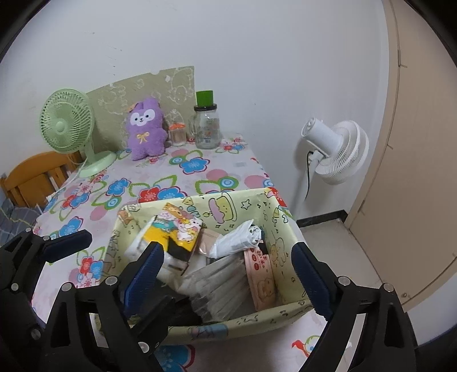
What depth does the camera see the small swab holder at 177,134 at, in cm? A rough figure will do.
57cm.
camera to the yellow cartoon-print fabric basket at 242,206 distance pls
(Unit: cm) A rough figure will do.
23cm.
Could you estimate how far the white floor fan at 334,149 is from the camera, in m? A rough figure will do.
0.57m.
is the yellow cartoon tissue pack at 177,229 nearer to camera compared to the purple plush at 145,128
Yes.
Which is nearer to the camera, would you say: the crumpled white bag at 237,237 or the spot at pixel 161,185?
The crumpled white bag at 237,237.
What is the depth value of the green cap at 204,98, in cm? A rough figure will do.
46cm.
